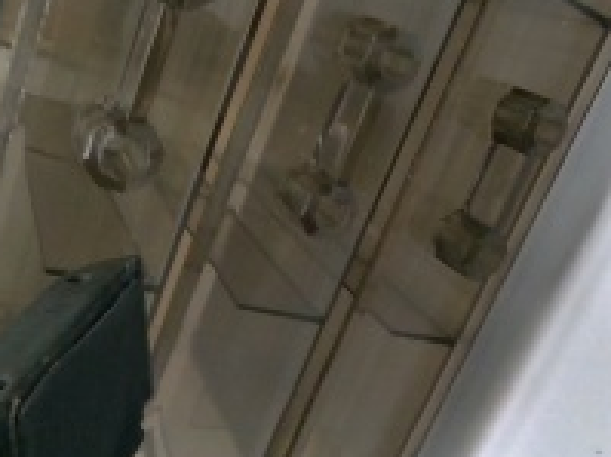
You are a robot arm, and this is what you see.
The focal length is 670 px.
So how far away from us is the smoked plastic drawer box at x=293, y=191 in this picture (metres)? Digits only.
0.113
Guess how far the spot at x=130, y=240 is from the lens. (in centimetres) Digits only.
9.8
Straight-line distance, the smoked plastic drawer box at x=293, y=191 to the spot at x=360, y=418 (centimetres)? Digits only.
5.6
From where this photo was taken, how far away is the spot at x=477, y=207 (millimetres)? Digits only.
127
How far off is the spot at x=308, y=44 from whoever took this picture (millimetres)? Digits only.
104
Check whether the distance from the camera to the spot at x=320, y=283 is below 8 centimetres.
no
